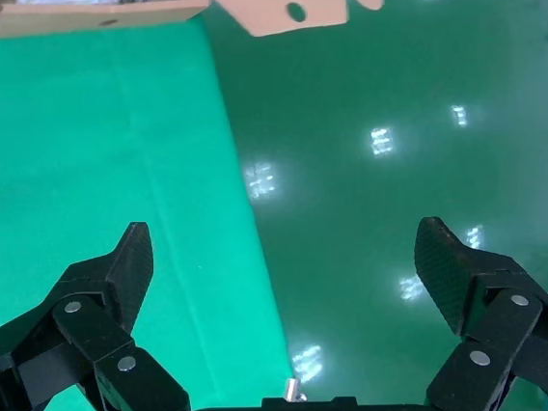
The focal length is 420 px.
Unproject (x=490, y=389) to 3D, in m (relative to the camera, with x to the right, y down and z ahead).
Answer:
(0.038, 0.032, 0.074)

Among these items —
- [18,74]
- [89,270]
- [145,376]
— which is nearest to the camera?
[145,376]

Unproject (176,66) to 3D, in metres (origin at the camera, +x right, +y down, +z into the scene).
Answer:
(-0.098, -0.139, 0.417)

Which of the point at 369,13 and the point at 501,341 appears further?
the point at 369,13

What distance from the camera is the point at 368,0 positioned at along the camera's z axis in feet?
1.681

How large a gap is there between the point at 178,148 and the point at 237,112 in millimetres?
70

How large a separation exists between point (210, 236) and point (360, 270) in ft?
0.667

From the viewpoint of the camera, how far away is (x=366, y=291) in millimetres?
536

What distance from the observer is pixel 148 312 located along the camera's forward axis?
399mm

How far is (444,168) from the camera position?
60.9 centimetres

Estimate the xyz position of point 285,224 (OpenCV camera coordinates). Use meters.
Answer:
(0.012, 0.021, 0.468)

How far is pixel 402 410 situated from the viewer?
0.226 ft

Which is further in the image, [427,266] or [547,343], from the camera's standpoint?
[427,266]

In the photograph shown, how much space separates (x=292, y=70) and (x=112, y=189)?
0.228 m

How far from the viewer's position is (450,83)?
60.8 centimetres

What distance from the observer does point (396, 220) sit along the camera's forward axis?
1.834ft

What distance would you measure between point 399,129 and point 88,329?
0.523m

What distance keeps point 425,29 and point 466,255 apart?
1.757 ft

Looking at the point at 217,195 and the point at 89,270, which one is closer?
the point at 89,270

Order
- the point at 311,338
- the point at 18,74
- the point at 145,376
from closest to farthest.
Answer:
the point at 145,376
the point at 18,74
the point at 311,338

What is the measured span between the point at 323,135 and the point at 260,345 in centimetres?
25.0

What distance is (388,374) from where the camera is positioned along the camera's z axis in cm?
56.9

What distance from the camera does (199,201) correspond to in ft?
1.407
